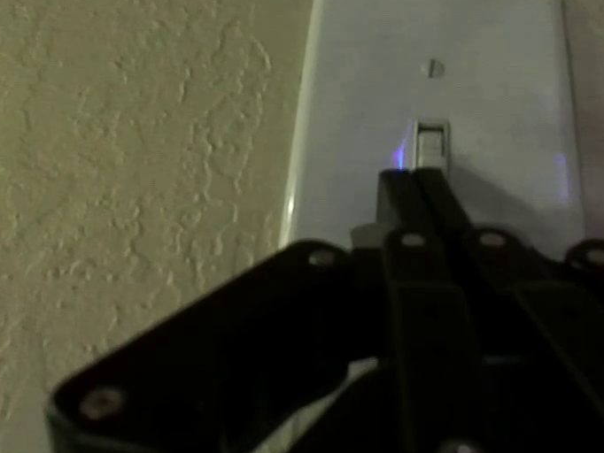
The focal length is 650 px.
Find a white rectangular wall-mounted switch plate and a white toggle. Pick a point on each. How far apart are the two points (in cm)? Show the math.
White rectangular wall-mounted switch plate: pixel (439, 95), depth: about 19.9 cm
White toggle: pixel (431, 147), depth: about 18.7 cm
Offset across the image: about 1.7 cm
Depth offset = 19.9 - 18.7 = 1.2 cm
Total distance = sqrt(offset across the image^2 + depth offset^2) = sqrt(1.7^2 + 1.2^2) = 2.1 cm
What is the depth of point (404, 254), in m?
0.12
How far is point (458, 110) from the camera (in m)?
0.20
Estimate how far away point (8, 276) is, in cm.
18.9
